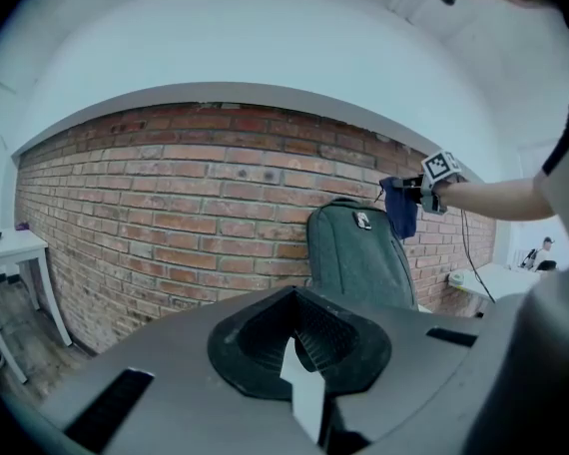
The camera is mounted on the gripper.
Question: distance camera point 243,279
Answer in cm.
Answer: 47.5 centimeters

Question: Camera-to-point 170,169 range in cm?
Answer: 41.4 centimeters

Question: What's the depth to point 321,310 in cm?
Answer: 8.0 centimeters

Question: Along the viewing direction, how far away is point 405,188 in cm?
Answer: 35.4 centimeters

